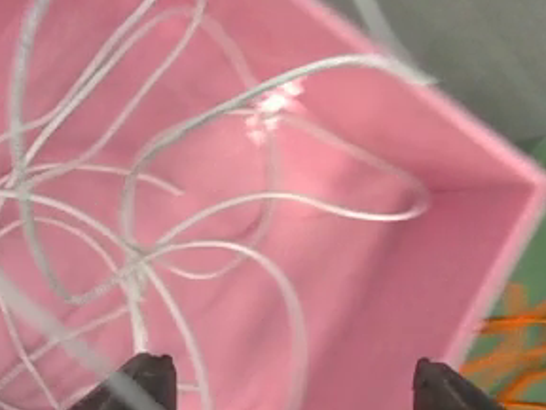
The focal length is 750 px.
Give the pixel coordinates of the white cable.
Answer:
(90, 234)

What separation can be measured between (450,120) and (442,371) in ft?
0.27

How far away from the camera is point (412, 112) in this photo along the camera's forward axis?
203 mm

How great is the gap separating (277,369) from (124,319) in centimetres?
5.3

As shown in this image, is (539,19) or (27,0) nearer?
(27,0)

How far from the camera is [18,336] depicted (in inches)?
8.91

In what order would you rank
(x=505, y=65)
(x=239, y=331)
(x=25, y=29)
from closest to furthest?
(x=25, y=29), (x=239, y=331), (x=505, y=65)

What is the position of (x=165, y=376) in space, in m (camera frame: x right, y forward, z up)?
(-0.022, 0.151, -0.035)

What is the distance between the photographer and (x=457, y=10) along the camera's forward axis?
27.8cm

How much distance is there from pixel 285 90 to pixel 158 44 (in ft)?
0.14

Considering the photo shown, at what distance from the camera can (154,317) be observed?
0.780 ft

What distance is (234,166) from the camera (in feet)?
0.81

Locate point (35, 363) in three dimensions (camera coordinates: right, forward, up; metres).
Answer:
(-0.073, 0.227, -0.049)

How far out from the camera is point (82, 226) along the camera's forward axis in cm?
23.2

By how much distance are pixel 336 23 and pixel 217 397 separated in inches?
4.94

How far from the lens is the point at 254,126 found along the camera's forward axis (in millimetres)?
248

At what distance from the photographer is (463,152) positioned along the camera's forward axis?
208mm

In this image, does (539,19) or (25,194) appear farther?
(539,19)
